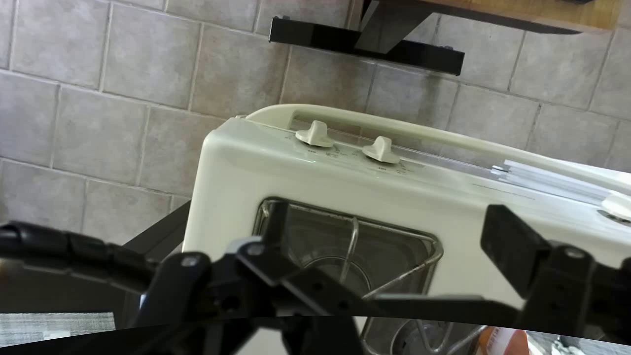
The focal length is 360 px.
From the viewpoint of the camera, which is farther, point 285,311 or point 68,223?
point 68,223

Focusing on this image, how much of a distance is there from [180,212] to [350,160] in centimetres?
66.6

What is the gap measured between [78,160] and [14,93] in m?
0.31

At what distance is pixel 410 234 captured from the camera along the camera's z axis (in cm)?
42.1

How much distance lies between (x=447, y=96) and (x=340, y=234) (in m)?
1.07

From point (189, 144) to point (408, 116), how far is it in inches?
31.94

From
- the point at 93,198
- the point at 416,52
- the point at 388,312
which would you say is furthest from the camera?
the point at 93,198

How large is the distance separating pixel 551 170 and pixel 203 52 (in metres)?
1.14

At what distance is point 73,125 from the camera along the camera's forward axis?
51.40 inches

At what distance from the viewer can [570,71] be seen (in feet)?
4.30

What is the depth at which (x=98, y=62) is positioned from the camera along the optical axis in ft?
4.17

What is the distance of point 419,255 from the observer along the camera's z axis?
0.43 m

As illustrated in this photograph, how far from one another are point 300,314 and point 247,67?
1.29 m

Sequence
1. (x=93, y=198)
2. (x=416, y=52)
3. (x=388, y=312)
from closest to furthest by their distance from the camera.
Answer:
(x=388, y=312) → (x=416, y=52) → (x=93, y=198)

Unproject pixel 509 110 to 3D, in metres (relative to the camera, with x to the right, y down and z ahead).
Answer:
(0.705, -0.253, 1.330)

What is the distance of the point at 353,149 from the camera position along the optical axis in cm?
48.4

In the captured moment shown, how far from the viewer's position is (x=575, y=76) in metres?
1.31

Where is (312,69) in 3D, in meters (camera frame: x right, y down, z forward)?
(-0.019, -0.392, 1.291)

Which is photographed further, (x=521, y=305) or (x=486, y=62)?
(x=486, y=62)

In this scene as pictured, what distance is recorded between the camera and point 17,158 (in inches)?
52.01

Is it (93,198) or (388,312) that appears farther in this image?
(93,198)

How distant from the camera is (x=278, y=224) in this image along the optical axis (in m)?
0.13

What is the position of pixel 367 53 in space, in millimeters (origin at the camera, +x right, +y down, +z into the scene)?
(168, -434, 1246)
